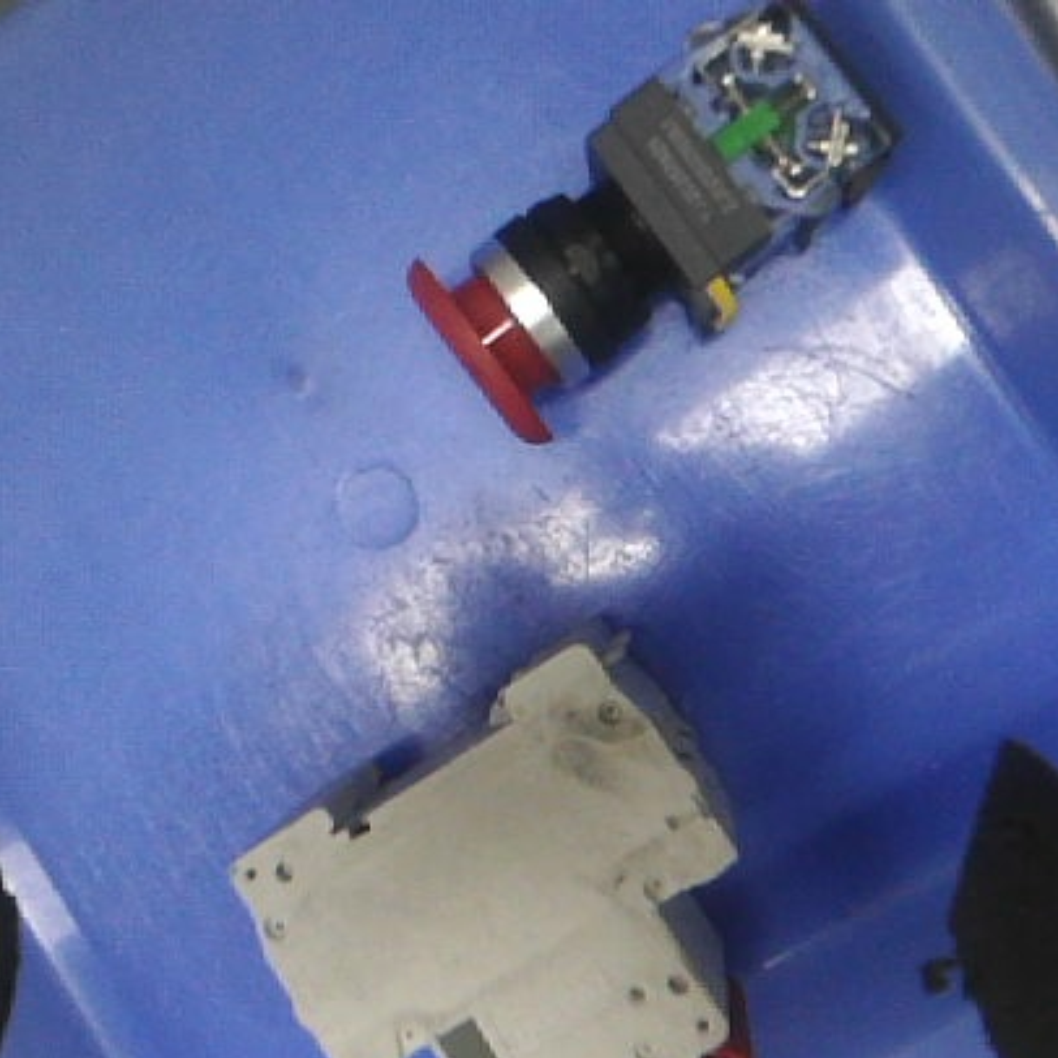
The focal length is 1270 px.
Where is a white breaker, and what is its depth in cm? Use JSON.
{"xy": [493, 913], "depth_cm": 20.8}
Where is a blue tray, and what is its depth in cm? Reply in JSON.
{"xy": [84, 467], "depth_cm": 25.4}
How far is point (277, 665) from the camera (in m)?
0.247
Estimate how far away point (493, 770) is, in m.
0.206
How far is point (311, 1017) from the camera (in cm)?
21.3
